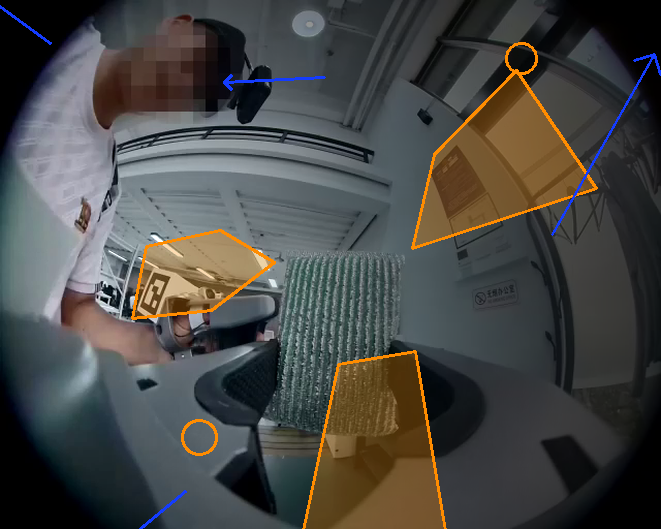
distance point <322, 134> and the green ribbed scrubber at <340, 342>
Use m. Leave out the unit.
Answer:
3.36
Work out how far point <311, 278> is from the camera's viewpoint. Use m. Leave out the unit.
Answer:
0.08
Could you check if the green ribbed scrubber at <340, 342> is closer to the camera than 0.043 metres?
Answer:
No.
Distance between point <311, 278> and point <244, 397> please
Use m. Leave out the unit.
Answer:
0.06
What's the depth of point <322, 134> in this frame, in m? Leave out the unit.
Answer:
2.38
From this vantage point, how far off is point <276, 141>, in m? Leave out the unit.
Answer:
1.86
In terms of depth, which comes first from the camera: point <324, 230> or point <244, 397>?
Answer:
point <244, 397>
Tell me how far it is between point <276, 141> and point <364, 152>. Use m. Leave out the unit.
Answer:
1.40
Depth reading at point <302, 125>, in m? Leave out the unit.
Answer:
2.34
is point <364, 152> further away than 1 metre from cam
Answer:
Yes.
